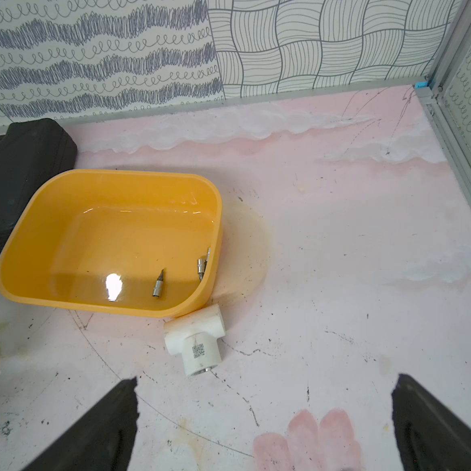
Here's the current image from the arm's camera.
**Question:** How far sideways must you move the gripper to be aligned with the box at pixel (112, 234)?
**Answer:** Left by 21.1 centimetres.

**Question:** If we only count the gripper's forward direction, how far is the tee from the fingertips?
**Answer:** Roughly 14.1 centimetres.

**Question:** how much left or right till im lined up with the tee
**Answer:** Left by 6.8 centimetres.

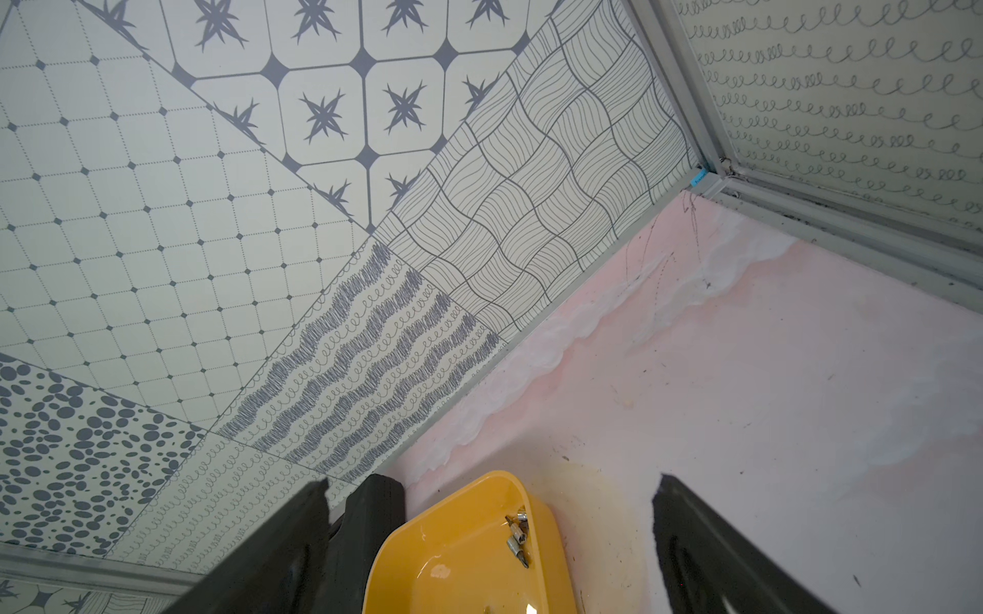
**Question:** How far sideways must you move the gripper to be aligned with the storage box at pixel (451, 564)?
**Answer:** Left by 4.3 centimetres.

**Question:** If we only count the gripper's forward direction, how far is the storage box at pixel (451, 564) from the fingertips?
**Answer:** Roughly 17.0 centimetres.

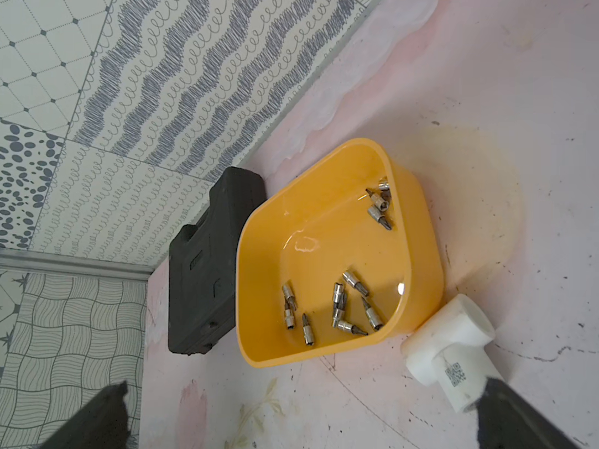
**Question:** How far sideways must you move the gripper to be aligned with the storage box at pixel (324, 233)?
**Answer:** Right by 2.7 centimetres.

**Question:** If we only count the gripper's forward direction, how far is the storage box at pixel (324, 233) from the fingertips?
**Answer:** Roughly 30.3 centimetres.

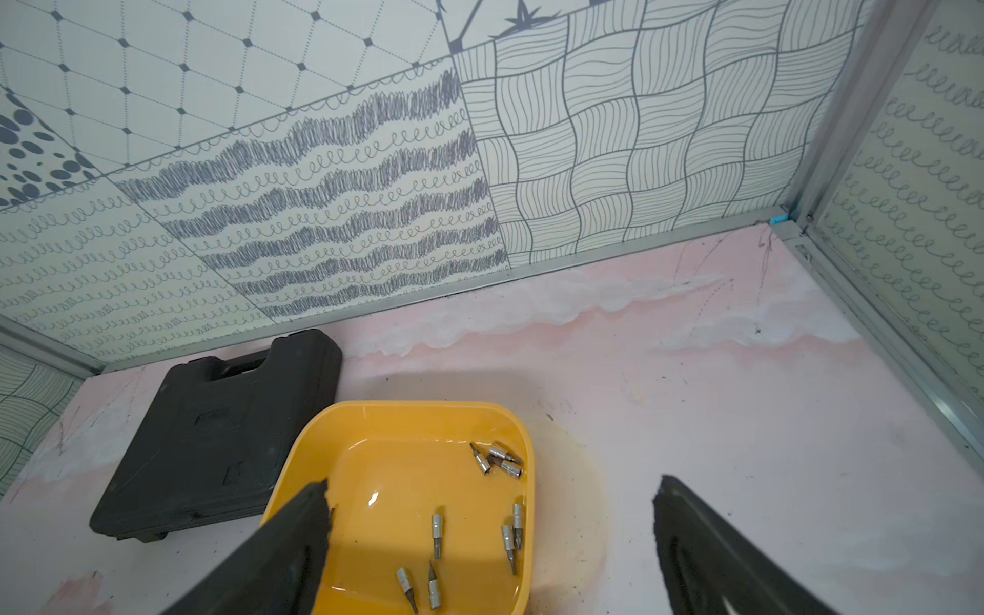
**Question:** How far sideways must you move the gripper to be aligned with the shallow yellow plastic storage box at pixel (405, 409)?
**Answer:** Left by 8.4 centimetres.

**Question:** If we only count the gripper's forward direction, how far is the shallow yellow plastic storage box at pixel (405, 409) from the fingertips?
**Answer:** Roughly 19.9 centimetres.

